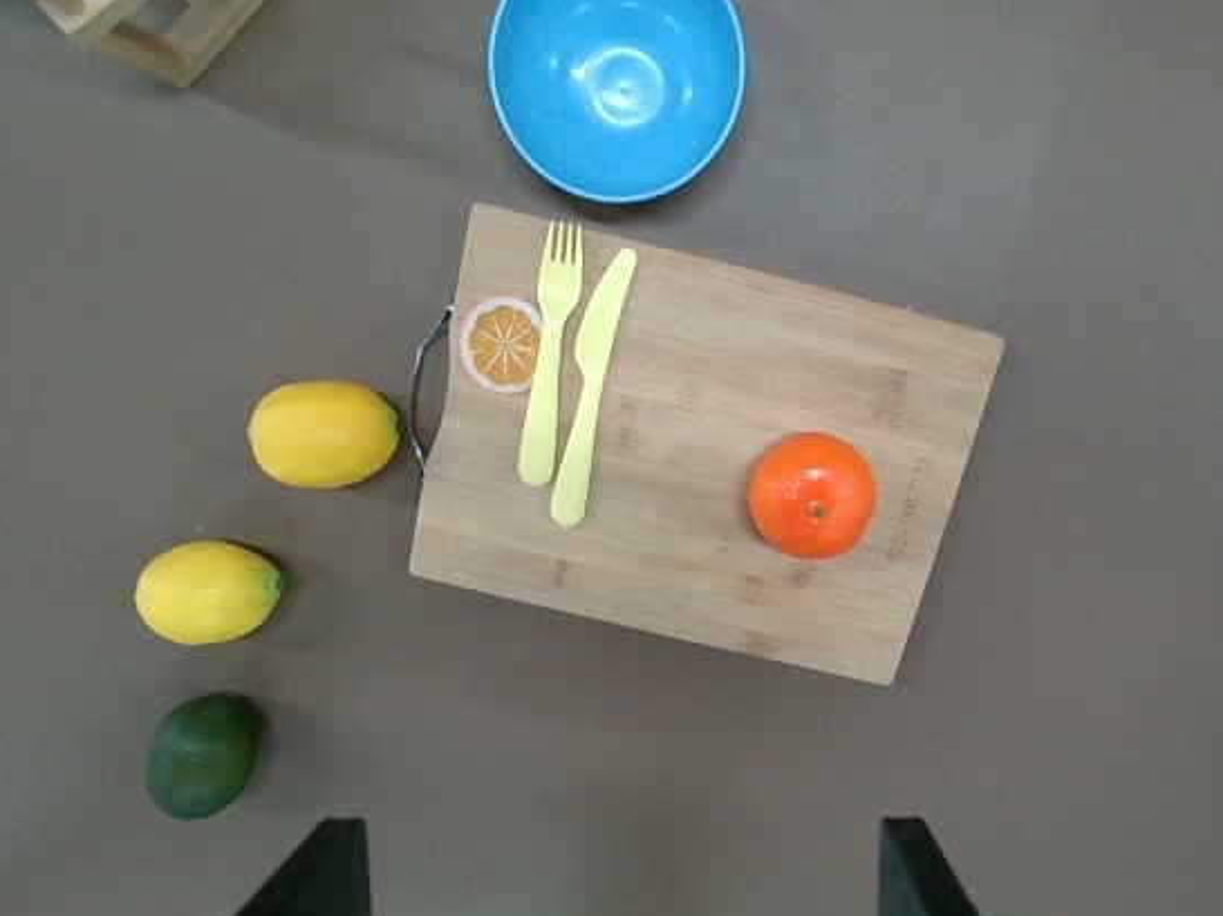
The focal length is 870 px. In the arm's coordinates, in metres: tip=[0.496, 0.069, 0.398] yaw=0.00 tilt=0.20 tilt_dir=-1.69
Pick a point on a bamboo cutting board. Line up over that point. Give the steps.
Bamboo cutting board: pixel (697, 444)
Where the gripper would land: (678, 431)
Offset right in the picture ~ 0.012 m
Offset up in the picture ~ -0.008 m
Picture right, in the arm's axes = (cos(yaw), sin(yaw)) = (cos(0.00), sin(0.00)) = (1.000, 0.000)
Picture up, in the arm's axes = (-sin(yaw), cos(yaw)) = (0.000, 1.000)
Move = offset right * picture right + offset up * picture up = 0.012 * (1.000, 0.000) + (-0.008) * (0.000, 1.000) = (0.012, -0.008) m
Target = tip + move = (0.496, 0.069) + (0.012, -0.008) = (0.508, 0.061) m
Distance to move = sqrt(0.012**2 + (-0.008)**2) = 0.014 m
Lined up before moving (within 0.02 m)? 0.014 < 0.02, so yes
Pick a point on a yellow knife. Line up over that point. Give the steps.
Yellow knife: pixel (592, 388)
Where the gripper would land: (678, 431)
Offset right in the picture ~ -0.052 m
Offset up in the picture ~ 0.028 m
Picture right, in the arm's axes = (cos(yaw), sin(yaw)) = (cos(0.00), sin(0.00)) = (1.000, 0.000)
Picture up, in the arm's axes = (-sin(yaw), cos(yaw)) = (0.000, 1.000)
Move = offset right * picture right + offset up * picture up = -0.052 * (1.000, 0.000) + 0.028 * (0.000, 1.000) = (-0.052, 0.028) m
Target = tip + move = (0.496, 0.069) + (-0.052, 0.028) = (0.444, 0.097) m
Distance to move = sqrt((-0.052)**2 + 0.028**2) = 0.059 m
Lined up before moving (within 0.02 m)? 0.059 >= 0.02, so no
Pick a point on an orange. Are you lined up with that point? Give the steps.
Orange: pixel (809, 496)
Where the gripper would land: (678, 431)
Offset right in the picture ~ 0.076 m
Offset up in the picture ~ -0.027 m
Picture right, in the arm's axes = (cos(yaw), sin(yaw)) = (cos(0.00), sin(0.00)) = (1.000, 0.000)
Picture up, in the arm's axes = (-sin(yaw), cos(yaw)) = (0.000, 1.000)
Move = offset right * picture right + offset up * picture up = 0.076 * (1.000, 0.000) + (-0.027) * (0.000, 1.000) = (0.076, -0.027) m
Target = tip + move = (0.496, 0.069) + (0.076, -0.027) = (0.572, 0.042) m
Distance to move = sqrt(0.076**2 + (-0.027)**2) = 0.081 m
Lined up (within 0.02 m)? 0.081 >= 0.02, so no
